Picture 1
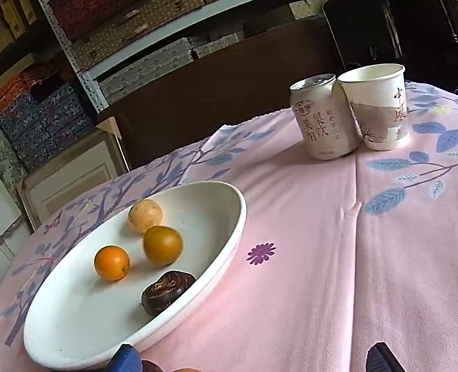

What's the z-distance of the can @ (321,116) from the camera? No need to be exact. Approx. 34 centimeters
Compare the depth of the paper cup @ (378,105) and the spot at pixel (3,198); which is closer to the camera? The paper cup @ (378,105)
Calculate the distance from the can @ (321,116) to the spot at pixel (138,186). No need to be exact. Approx. 35 centimeters
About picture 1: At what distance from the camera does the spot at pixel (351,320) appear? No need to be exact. Approx. 17 centimeters
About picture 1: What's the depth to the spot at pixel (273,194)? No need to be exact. Approx. 35 centimeters
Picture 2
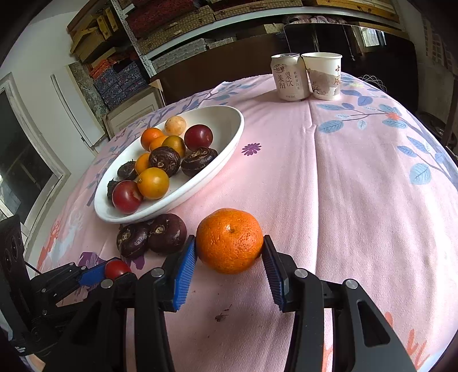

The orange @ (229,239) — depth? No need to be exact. Approx. 10 centimeters
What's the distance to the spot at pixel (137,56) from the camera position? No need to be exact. Approx. 88 centimeters
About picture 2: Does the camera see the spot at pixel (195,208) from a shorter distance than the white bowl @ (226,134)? Yes
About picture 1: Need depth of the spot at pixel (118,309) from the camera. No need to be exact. Approx. 28 centimeters
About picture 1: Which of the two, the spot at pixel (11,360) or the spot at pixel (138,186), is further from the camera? The spot at pixel (138,186)
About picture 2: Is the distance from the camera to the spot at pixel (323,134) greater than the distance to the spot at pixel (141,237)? Yes
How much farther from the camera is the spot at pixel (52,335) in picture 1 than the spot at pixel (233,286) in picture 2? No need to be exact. 15 centimeters
